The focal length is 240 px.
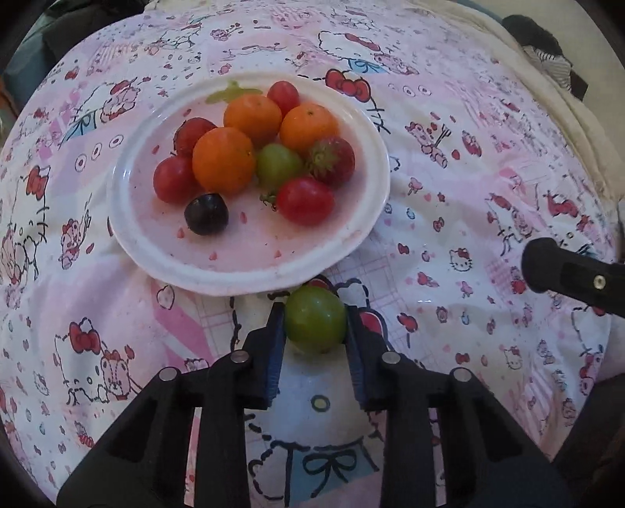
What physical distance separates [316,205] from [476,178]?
0.535 ft

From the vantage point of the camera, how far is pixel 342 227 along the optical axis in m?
0.138

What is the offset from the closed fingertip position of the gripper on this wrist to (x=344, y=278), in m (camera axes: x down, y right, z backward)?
(-0.018, 0.018, -0.008)

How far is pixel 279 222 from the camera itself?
0.149 meters

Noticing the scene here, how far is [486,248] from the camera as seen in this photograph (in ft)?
0.475

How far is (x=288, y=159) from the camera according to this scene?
0.141 meters

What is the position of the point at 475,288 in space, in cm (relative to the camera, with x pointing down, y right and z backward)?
(2.6, 11.1, -13.7)

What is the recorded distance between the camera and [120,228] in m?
0.106

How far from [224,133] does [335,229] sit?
0.294 ft

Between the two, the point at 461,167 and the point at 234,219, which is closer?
the point at 234,219

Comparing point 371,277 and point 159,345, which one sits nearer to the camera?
point 159,345

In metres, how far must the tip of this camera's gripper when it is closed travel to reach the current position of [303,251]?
0.035

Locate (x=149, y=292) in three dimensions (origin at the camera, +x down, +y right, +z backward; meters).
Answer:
(0.024, -0.093, -0.111)

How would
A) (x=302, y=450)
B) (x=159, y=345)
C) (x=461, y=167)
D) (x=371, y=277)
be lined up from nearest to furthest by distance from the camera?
(x=302, y=450) → (x=159, y=345) → (x=371, y=277) → (x=461, y=167)

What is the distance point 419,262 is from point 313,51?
237mm

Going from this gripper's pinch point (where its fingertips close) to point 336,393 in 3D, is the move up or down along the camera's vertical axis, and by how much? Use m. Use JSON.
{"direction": "down", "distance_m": 0.035}

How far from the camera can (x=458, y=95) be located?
21.0 cm

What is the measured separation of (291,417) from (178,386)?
2.25 inches

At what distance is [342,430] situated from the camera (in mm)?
92

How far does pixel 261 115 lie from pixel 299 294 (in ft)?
0.399

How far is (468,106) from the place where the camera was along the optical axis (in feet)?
0.670

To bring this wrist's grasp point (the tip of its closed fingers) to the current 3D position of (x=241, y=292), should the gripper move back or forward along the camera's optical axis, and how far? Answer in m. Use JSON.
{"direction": "back", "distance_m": 0.025}

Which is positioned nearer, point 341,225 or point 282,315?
point 282,315

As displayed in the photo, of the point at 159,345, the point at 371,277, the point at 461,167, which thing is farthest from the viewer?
the point at 461,167

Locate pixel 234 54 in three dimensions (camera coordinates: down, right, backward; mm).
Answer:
(-235, -96, -205)

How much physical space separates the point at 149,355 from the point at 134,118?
0.630 feet

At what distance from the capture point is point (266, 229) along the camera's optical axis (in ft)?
0.484
